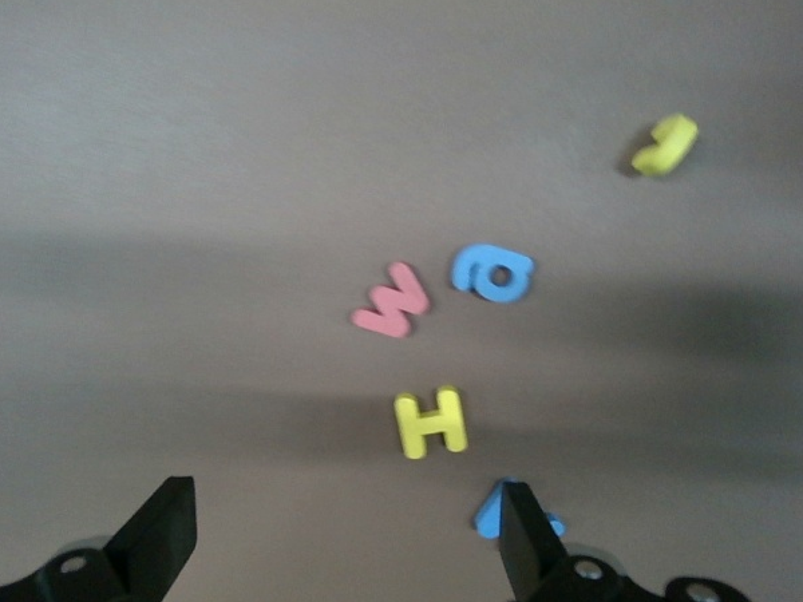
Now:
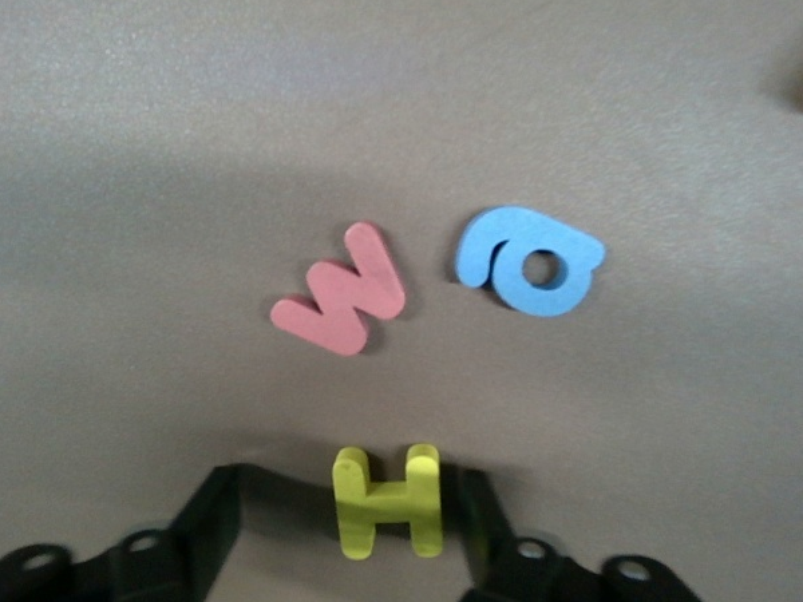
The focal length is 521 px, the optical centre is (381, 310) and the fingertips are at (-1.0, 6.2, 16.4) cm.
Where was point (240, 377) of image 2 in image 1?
[335, 358]
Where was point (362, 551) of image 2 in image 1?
[418, 453]
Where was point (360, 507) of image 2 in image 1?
[414, 426]
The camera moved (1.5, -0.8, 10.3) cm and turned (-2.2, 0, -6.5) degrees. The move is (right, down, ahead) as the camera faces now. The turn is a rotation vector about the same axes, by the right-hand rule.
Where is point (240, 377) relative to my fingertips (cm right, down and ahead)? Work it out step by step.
Same point in image 1: (335, 358)
Lens distortion: small
Corrected for the turn = (335, 358) rotated by (2.2, 0, 6.5) degrees = (331, 332)
Disparity in x = 331 - 240 = 91 px
Pixels from centre = 331 - 381 = -50 px
Depth = (focal length * move right - pixels from centre * move ahead) / disparity = (521 * 1.5 - (-50) * 10.3) / 91 = (781.5 - (-515)) / 91 = 1296.5 / 91 = 14.2 cm
Right of the camera = (x - centre x) * depth / focal length = (240 - 381) * 14.2 / 521 = -3.8 cm
Down from the camera = (y - centre y) * depth / focal length = (377 - 310) * 14.2 / 521 = 1.8 cm
Offset = (right, down, depth) - fingertips = (-3.8, 1.8, 14.2) - (-1.0, 6.2, 16.4) = (-2.8, -4.4, -2.2) cm
Between the fingers? no
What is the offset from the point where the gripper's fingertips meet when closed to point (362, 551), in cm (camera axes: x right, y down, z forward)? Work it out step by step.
Same point in image 1: (418, 453)
Lens distortion: small
Corrected for the turn = (418, 453) rotated by (2.2, 0, 6.5) degrees = (402, 435)
Disparity in y = 435 - 551 = -116 px
Pixels from centre = 435 - 310 = 125 px
Depth = (focal length * move down - pixels from centre * move ahead) / disparity = (521 * (-0.8) - 125 * 10.3) / (-116) = (-416.8 - 1287.5) / (-116) = -1704.3 / (-116) = 14.7 cm
Right of the camera = (x - centre x) * depth / focal length = (362 - 381) * 14.7 / 521 = -0.5 cm
Down from the camera = (y - centre y) * depth / focal length = (551 - 310) * 14.7 / 521 = 6.8 cm
Offset = (right, down, depth) - fingertips = (-0.5, 6.8, 14.7) - (-1.0, 6.2, 16.4) = (0.5, 0.6, -1.7) cm
Between the fingers? yes
